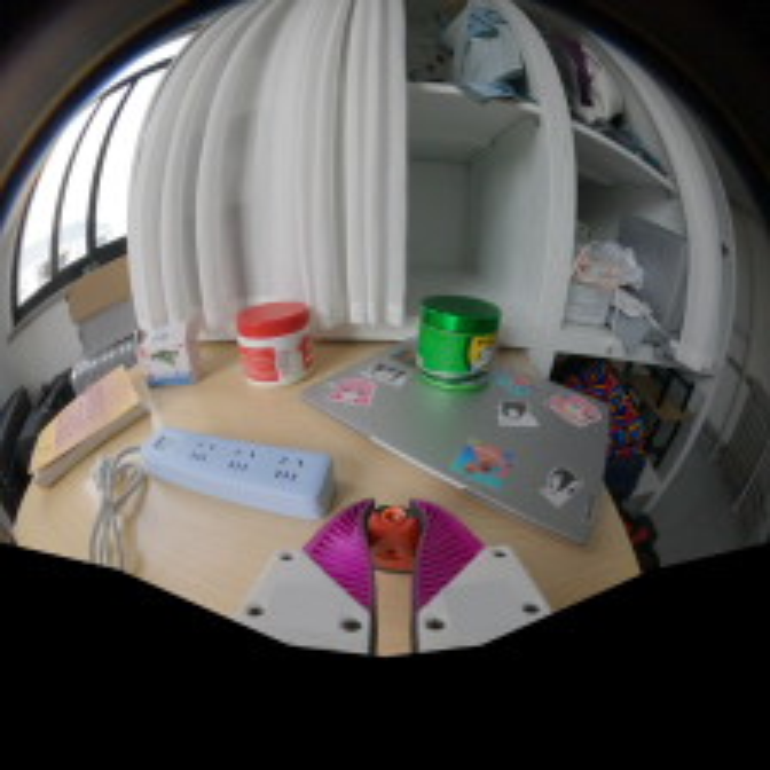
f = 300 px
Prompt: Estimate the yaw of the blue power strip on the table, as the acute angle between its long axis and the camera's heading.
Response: ~85 degrees.

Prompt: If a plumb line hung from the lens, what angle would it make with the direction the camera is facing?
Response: ~59 degrees.

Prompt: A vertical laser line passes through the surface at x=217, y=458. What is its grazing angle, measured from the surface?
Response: ~88 degrees.

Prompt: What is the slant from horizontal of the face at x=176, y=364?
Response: ~84 degrees.

